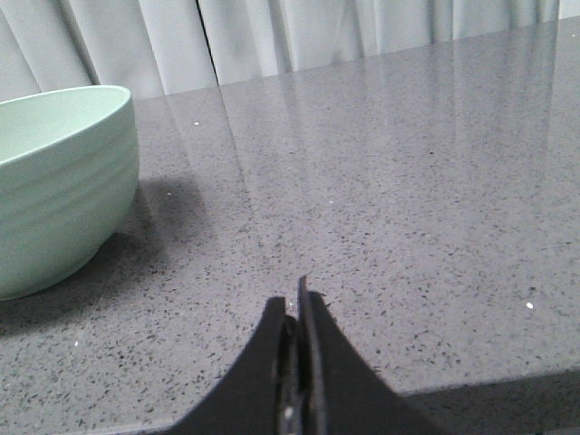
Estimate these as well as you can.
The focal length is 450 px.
> After going 70 mm forward, am I still short of the green bowl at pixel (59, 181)? Return a boolean.
true
> Operator question: is the green bowl on the right of the gripper? Return a boolean.
false
